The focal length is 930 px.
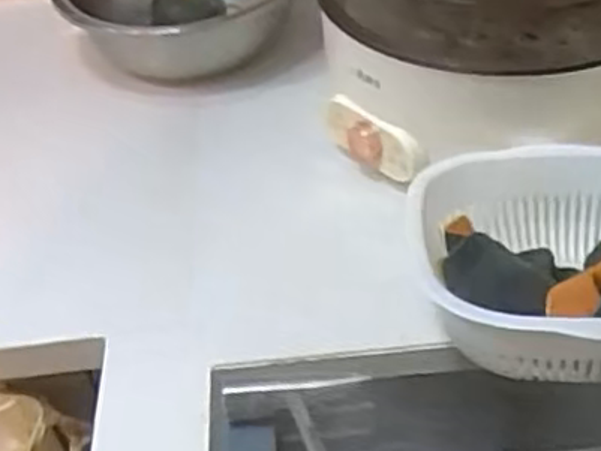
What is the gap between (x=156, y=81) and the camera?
104.9 centimetres

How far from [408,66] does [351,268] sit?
25.1 cm

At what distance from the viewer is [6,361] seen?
792 millimetres

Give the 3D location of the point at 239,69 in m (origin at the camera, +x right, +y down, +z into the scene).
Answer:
(-0.069, -0.175, 1.048)

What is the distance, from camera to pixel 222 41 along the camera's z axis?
3.179 feet

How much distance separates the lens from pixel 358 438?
28.91 inches

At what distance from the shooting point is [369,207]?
90.6cm

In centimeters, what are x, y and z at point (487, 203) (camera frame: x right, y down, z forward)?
(15.9, -1.9, 79.6)

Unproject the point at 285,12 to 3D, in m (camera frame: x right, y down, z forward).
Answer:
(-0.018, -0.250, 1.099)

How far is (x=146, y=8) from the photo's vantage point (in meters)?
1.065

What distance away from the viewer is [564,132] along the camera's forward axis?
0.802 m

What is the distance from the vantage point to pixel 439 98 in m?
0.791

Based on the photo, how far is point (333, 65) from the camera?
2.855 feet

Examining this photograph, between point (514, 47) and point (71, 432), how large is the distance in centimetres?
51.9
